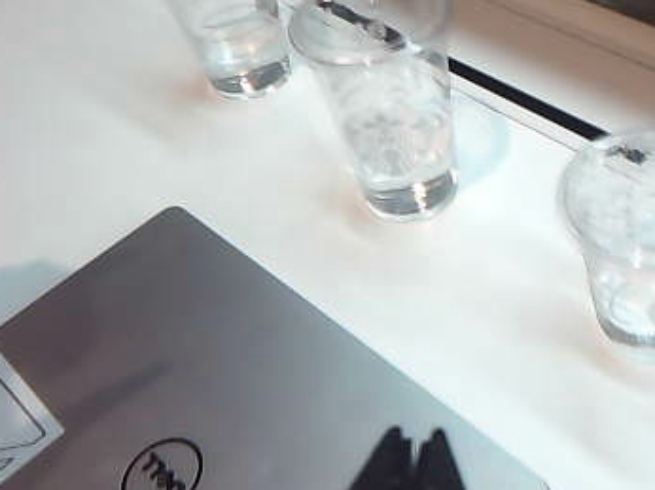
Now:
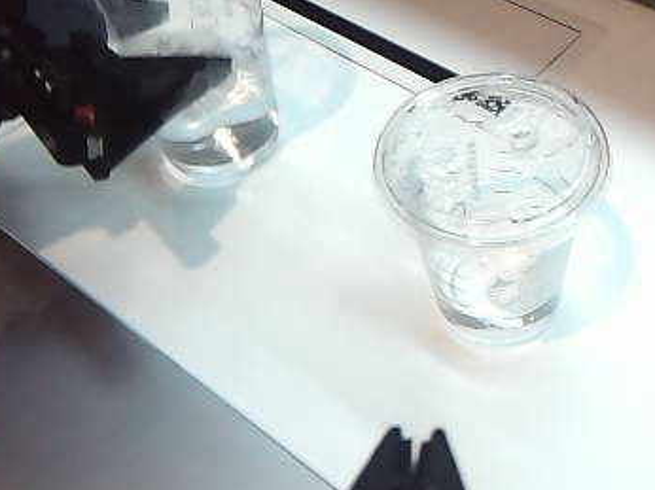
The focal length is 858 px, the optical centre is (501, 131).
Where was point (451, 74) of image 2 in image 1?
[601, 130]
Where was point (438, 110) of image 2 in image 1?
[608, 159]
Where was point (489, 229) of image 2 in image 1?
[653, 257]
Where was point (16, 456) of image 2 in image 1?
[270, 433]
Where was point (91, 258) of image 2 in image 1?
[309, 280]
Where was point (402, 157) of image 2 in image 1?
[581, 197]
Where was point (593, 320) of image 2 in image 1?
out of view
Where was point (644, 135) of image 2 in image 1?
out of view
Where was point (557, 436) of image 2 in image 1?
out of view
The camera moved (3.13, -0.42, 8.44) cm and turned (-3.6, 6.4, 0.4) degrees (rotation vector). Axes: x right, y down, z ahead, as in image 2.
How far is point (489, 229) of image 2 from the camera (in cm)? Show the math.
Match in image 1: (653, 257)
Lens distortion: small
Without the rotation = (653, 257) rotated by (3.6, -6.4, -0.4) degrees = (556, 200)
Shift in x = 556 - 489 = 67 px
Pixels from centre = 556 - 501 = 55 px
Depth = (focal length · move right - pixels from centre · move ahead) / shift = (858 · 3.13 - 55 · 8.44) / 67 = (2685.54 - 464.2) / 67 = 2221.34 / 67 = 33.2 cm
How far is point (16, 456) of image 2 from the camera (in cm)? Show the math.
Match in image 1: (270, 433)
Lens distortion: small
Without the rotation = (270, 433) rotated by (3.6, -6.4, -0.4) degrees = (171, 385)
Shift in x = 171 - 16 = 155 px
Pixels from centre = 171 - 501 = -330 px
Depth = (focal length · move right - pixels from centre · move ahead) / shift = (858 · 3.13 - (-330) · 8.44) / 155 = (2685.54 - (-2785.2)) / 155 = 5470.74 / 155 = 35.3 cm
